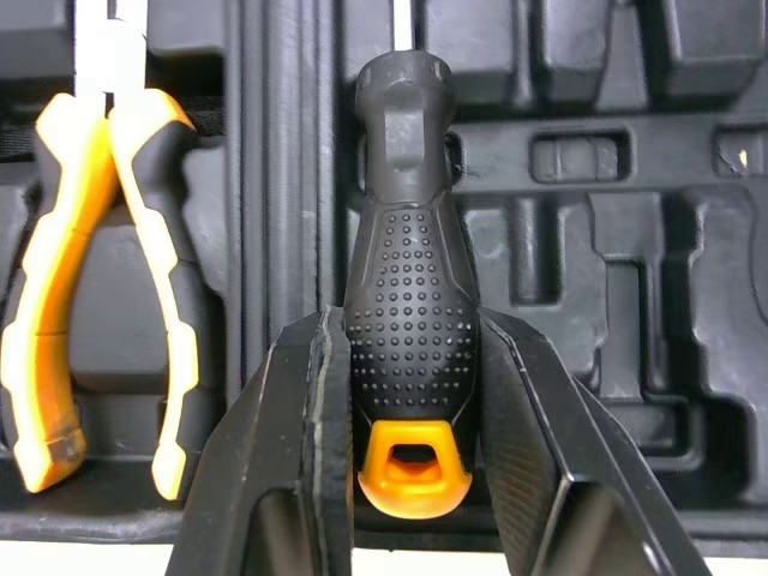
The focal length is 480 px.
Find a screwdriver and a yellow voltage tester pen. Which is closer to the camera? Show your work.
Screwdriver: at (412, 291), depth ~ 8.3 cm
Yellow voltage tester pen: at (89, 153), depth ~ 11.5 cm
Compare the depths: 8.3 < 11.5
Closer to the camera: screwdriver
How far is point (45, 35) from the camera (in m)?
0.12
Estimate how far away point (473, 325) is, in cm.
8.4
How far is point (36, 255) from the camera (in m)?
0.12
